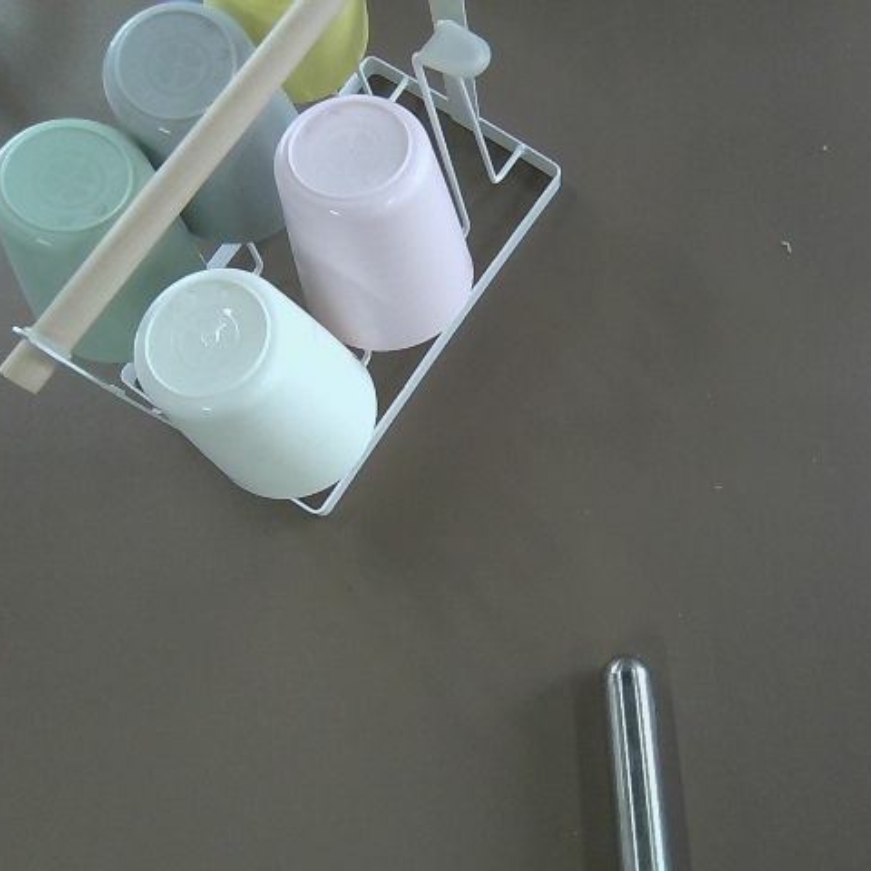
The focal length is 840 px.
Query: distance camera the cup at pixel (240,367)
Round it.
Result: Around 0.29m.
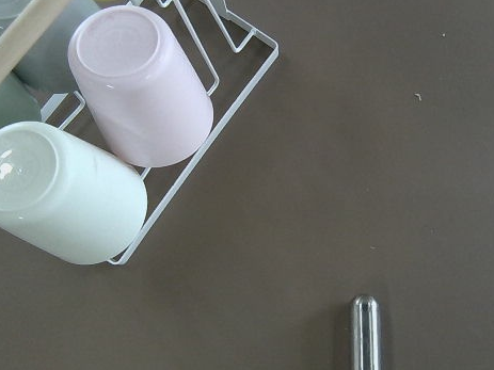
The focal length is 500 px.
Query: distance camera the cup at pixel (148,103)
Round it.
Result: Around 0.28m.
